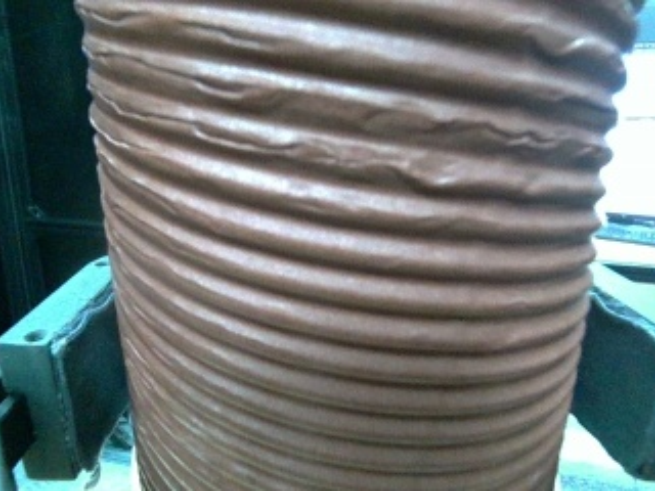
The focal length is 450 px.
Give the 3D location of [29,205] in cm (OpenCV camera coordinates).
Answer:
(-89.6, -12.0, 127.8)

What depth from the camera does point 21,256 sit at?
1.260 meters

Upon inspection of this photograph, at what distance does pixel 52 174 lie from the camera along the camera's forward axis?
1.272 m

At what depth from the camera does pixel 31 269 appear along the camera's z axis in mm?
1295

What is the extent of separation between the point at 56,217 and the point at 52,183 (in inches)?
4.18

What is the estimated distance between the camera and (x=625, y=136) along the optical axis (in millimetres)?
1642

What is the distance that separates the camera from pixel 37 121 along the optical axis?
1.233 meters

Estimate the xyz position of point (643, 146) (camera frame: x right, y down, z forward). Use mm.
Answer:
(1108, -349, 1626)

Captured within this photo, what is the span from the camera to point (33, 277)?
1.307 metres

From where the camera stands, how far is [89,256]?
4.336 feet

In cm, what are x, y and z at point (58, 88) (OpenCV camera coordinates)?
(-76.9, -44.8, 121.7)

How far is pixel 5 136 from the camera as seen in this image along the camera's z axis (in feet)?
3.815

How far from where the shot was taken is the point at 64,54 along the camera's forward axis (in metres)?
1.196
